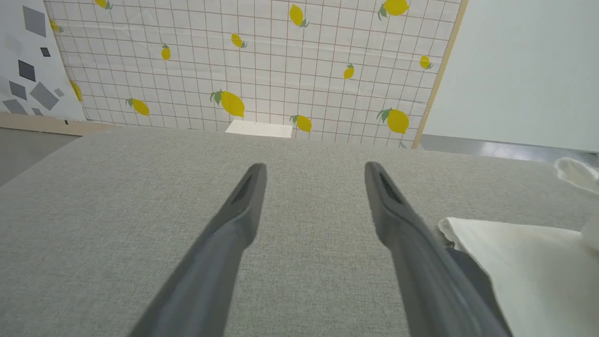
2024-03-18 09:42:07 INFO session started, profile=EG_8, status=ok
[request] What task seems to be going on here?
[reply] No clear task can be made out, as the camera just looks across a mostly bare grey surface.
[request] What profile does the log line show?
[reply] EG_8
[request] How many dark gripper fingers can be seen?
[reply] There are two dark gripper fingers.
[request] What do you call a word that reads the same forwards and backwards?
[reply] It is called a palindrome.
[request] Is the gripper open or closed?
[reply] It is open.
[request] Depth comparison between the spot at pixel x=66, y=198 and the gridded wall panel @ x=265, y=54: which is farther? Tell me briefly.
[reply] That's the gridded wall panel @ x=265, y=54.
